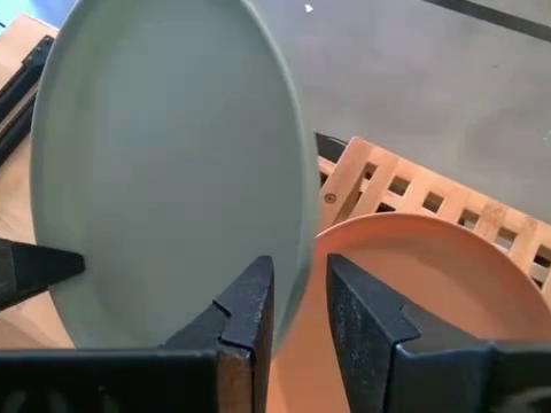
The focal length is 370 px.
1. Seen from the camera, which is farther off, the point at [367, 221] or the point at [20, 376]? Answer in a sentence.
The point at [367, 221] is the farther one.
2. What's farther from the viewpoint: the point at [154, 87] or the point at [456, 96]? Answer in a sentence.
It's the point at [456, 96].
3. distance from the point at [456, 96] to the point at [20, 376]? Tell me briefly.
Looks like 66.1 in.
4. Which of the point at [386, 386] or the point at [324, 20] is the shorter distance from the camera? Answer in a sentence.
The point at [386, 386] is the nearer one.
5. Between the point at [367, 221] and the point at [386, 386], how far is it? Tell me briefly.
Around 7.9 in.
